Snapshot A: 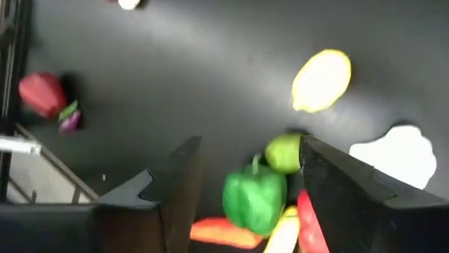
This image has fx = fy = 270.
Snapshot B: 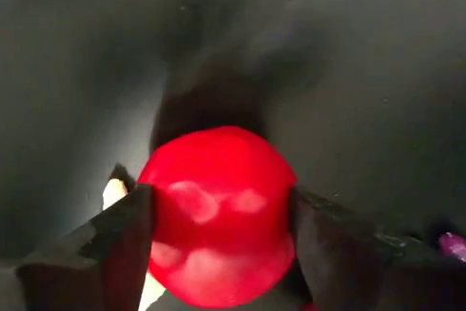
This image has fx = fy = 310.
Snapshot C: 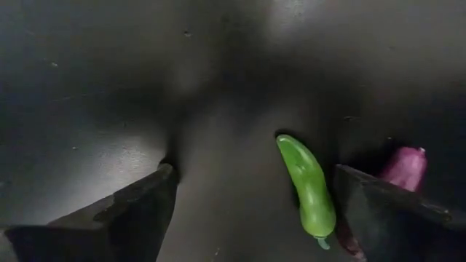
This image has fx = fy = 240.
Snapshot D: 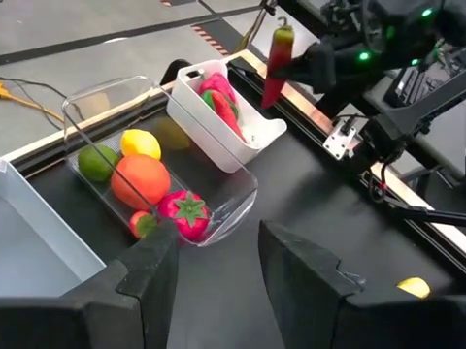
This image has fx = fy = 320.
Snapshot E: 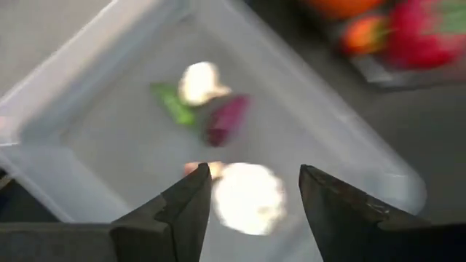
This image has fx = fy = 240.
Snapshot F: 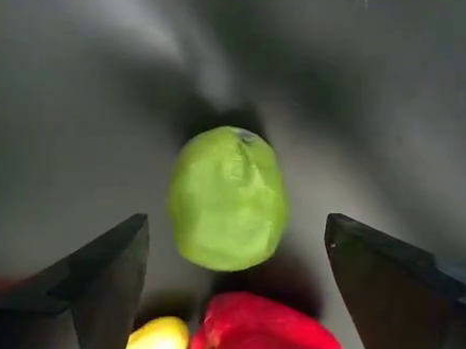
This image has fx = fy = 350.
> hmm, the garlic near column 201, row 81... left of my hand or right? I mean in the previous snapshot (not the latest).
left
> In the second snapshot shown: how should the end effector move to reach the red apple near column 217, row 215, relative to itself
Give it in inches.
left 0.1, down 0.0 and back 0.5
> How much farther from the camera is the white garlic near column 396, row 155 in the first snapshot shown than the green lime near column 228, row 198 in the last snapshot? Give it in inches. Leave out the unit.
5.3
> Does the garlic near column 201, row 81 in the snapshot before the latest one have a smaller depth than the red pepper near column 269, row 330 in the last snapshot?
no
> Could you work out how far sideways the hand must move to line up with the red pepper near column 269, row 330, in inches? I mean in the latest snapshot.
right 0.5
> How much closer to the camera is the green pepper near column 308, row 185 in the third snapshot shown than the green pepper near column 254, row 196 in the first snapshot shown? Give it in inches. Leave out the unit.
7.7
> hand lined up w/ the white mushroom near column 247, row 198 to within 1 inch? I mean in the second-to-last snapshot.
no
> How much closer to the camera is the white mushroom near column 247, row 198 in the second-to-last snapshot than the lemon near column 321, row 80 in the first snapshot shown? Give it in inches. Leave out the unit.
3.2
